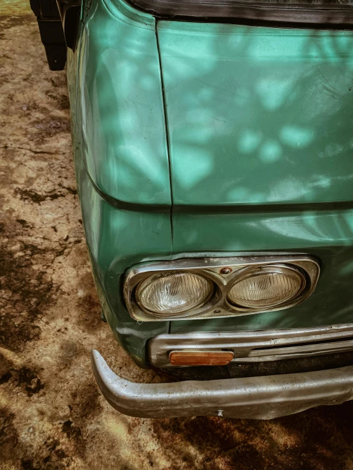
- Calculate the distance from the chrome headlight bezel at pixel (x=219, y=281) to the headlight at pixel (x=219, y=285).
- Approximately 1.1 centimetres.
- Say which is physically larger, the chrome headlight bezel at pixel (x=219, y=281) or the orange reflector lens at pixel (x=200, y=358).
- The chrome headlight bezel.
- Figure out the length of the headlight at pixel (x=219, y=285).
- Approximately 35.4 centimetres.
